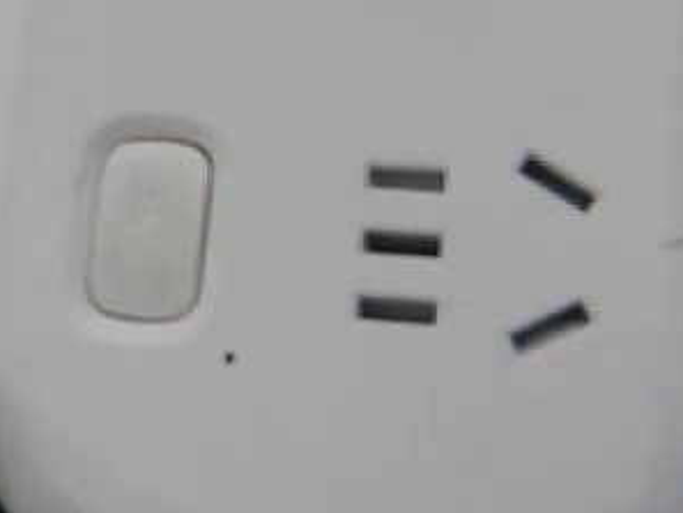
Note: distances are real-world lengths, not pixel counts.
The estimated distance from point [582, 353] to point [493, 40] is 3 centimetres.
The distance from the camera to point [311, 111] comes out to 11 centimetres.
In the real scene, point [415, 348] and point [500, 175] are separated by 2 centimetres, point to point.
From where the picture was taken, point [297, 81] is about 11 centimetres away.
